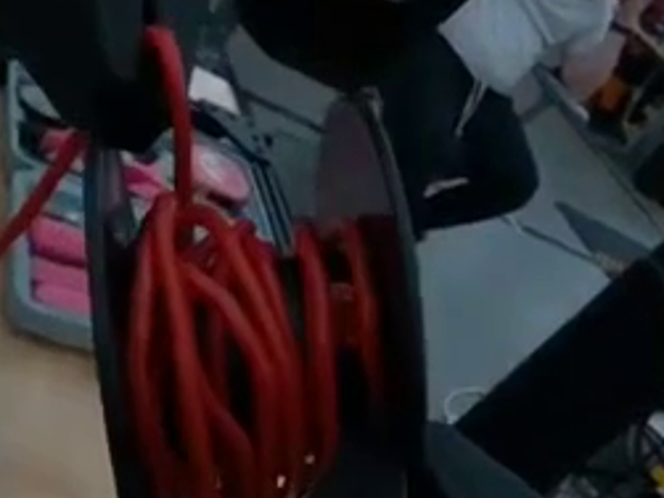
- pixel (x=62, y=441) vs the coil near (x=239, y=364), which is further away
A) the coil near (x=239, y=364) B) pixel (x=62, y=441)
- B)
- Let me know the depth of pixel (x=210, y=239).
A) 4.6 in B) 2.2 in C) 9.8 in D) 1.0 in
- A)
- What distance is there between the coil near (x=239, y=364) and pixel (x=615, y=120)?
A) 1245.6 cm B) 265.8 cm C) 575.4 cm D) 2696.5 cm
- C)
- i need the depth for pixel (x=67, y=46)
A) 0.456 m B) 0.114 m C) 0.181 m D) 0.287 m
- B)
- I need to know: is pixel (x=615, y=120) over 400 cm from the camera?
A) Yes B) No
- A)
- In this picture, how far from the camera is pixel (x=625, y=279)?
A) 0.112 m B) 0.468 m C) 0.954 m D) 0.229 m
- C)
